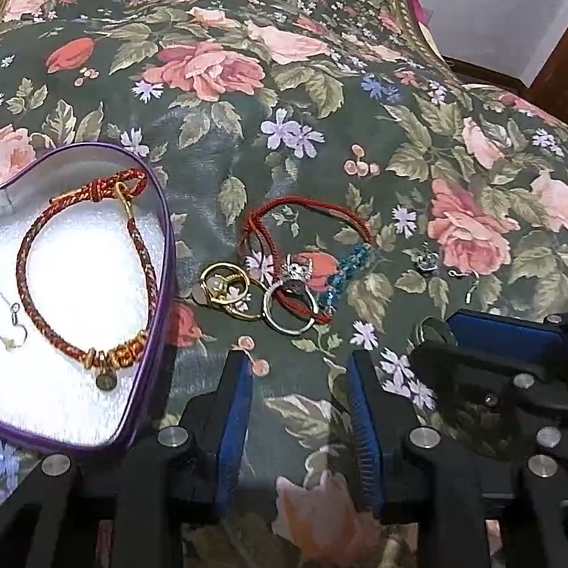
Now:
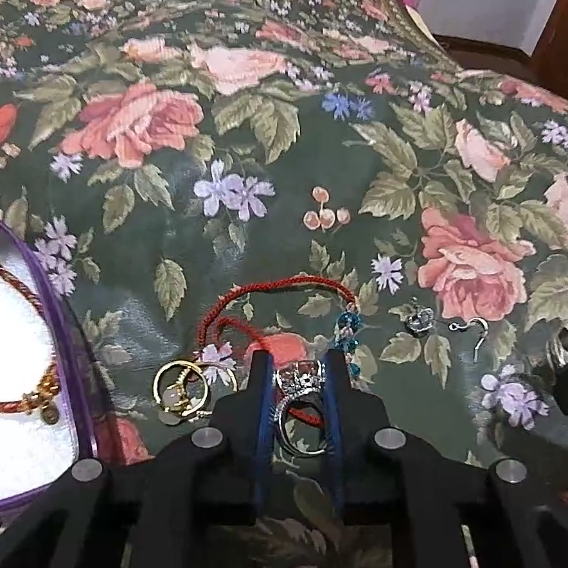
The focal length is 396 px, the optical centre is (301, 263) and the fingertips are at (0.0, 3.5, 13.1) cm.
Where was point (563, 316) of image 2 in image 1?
[540, 275]
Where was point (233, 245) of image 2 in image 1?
[288, 175]
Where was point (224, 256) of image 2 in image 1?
[279, 182]
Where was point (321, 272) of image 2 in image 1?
[354, 209]
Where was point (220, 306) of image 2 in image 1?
[270, 222]
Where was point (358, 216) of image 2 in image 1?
[385, 172]
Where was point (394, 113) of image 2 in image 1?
[416, 101]
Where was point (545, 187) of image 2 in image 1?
[531, 179]
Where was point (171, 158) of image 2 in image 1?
[243, 100]
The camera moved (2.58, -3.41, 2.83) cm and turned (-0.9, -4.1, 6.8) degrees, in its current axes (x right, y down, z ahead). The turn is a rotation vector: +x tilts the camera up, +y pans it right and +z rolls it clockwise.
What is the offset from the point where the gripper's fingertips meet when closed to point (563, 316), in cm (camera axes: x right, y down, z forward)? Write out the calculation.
In image 1: (540, 275)
Lens distortion: too large to triangulate
Depth by eye ≈ 13.7 cm
Right of the camera ≈ 10.9 cm
Down from the camera ≈ 2.2 cm
From the fingertips = (right, down, depth) − fingertips = (10.9, 2.2, 13.7) − (0.0, 3.5, 13.1) = (10.9, -1.3, 0.6) cm
Is that point where the fingertips would close? no
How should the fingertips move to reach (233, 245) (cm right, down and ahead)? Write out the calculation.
In image 1: (288, 175)
Lens distortion: small
Without the rotation = (288, 175) rotated by (0.9, 4.1, -6.8) degrees = (306, 169)
Disparity in y = 169 − 245 = -76 px
Pixels from centre = 169 − 263 = -94 px
Depth = (focal length × move down − pixels from centre × move ahead) / disparity = (396 × (-3.41) − (-94) × 2.83) / (-76) = (-1350.36 − (-266.02)) / (-76) = -1084.34 / (-76) = 14.3 cm
Right of the camera = (x − centre x) × depth / focal length = (233 − 301) × 14.3 / 396 = -2.5 cm
Down from the camera = (y − centre y) × depth / focal length = (245 − 263) × 14.3 / 396 = -0.7 cm
From the fingertips = (right, down, depth) − fingertips = (-2.5, -0.7, 14.3) − (0.0, 3.5, 13.1) = (-2.5, -4.2, 1.2) cm
Is that point where the fingertips would close? no
